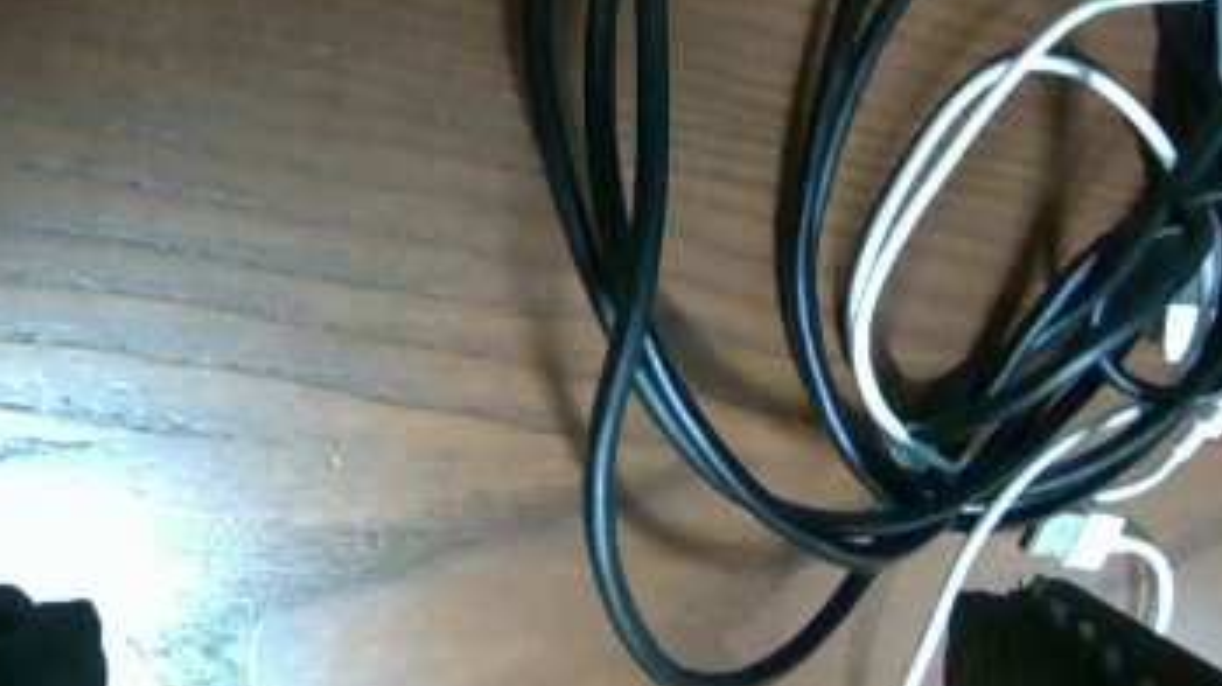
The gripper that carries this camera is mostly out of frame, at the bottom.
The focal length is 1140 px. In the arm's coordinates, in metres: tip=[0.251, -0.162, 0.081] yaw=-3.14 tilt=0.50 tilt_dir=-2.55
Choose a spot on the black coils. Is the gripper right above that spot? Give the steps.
Black coils: pixel (803, 148)
Where the gripper would land: (281, 368)
Offset right in the image ≈ 0.095 m
Offset up in the image ≈ 0.032 m
Image right, in the arm's axes = (cos(yaw), sin(yaw)) = (cos(-3.14), sin(-3.14)) = (-1.000, -0.002)
Image up, in the arm's axes = (-sin(yaw), cos(yaw)) = (0.002, -1.000)
Move = offset right × image right + offset up × image up = 0.095 × (-1.000, -0.002) + 0.032 × (0.002, -1.000) = (-0.095, -0.032) m
New position = tip + move = (0.251, -0.162) + (-0.095, -0.032) = (0.156, -0.194) m
Distance to move = √((-0.095)² + (-0.032)²) = 0.100 m
Lined up (within 0.02 m)? 0.100 ≥ 0.02, so no
